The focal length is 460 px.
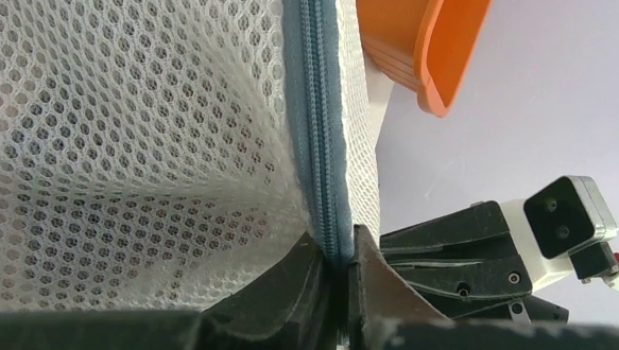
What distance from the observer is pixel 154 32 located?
0.147 meters

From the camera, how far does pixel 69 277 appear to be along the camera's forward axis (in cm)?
16.5

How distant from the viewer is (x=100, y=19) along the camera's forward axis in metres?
0.148

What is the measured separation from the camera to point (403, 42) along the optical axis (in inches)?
17.96

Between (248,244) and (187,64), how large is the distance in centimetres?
6.4

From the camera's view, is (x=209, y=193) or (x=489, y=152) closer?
(x=209, y=193)

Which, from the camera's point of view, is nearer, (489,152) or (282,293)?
(282,293)

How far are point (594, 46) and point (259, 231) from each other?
703mm

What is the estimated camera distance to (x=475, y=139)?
0.766 m

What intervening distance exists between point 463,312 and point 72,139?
0.204 m

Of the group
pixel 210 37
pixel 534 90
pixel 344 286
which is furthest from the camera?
pixel 534 90

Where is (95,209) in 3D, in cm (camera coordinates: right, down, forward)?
(-7.4, 1.2, 16.7)

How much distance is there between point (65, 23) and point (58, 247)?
74mm

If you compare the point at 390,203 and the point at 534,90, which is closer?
the point at 534,90

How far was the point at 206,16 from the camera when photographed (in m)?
0.138

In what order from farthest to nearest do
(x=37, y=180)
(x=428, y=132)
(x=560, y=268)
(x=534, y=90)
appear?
1. (x=428, y=132)
2. (x=534, y=90)
3. (x=560, y=268)
4. (x=37, y=180)

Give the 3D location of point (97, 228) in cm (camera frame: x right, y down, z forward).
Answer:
(-7.3, 1.9, 16.8)

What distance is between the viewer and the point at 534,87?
0.707 meters

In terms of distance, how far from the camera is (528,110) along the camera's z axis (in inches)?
28.21

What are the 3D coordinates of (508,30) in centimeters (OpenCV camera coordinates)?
(32.3, -23.5, 71.5)

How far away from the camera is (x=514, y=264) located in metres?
0.251

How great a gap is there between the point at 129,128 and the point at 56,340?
0.132 m

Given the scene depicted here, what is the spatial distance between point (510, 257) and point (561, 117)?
0.544 m
